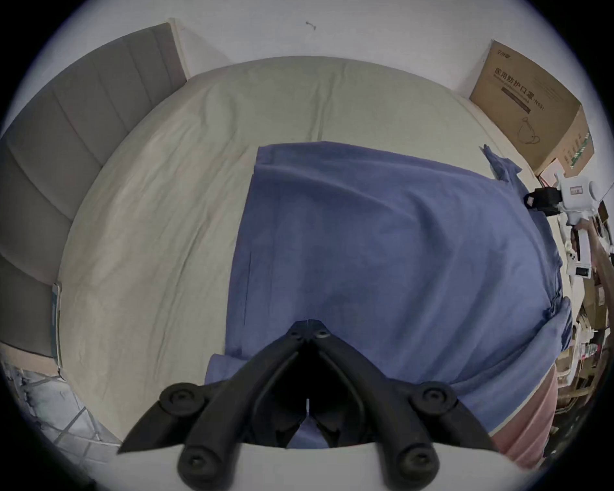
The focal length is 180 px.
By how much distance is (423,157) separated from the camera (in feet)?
0.685

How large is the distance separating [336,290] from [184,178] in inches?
8.62

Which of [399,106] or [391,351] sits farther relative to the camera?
[399,106]

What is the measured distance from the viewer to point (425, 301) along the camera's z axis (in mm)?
134

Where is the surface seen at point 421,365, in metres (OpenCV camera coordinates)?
(0.094, 0.099, 0.112)

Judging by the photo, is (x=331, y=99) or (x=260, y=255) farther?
(x=331, y=99)

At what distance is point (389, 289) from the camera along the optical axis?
5.47 inches

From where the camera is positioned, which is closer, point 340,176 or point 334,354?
point 334,354

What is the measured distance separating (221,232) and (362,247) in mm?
127

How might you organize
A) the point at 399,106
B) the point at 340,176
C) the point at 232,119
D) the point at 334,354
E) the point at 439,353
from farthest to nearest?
the point at 399,106, the point at 232,119, the point at 340,176, the point at 439,353, the point at 334,354

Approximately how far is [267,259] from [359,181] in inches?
4.86

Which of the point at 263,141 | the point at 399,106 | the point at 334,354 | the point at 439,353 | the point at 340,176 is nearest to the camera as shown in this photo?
the point at 334,354

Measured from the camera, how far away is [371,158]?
0.200 meters

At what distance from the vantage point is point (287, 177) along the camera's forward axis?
0.603 ft

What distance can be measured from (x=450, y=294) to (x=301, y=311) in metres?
0.139

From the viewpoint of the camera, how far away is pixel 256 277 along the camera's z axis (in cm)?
14.2

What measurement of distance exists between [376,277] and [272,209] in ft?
0.363

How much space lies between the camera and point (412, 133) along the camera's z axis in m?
0.235

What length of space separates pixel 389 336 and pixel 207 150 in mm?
300

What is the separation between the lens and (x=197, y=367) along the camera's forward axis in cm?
11.0

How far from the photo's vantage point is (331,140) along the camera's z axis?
0.698 ft

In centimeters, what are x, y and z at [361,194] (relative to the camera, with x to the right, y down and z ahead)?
(5.5, -5.1, 17.6)

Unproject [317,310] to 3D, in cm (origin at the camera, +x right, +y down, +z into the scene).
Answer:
(0.8, 4.9, 13.3)
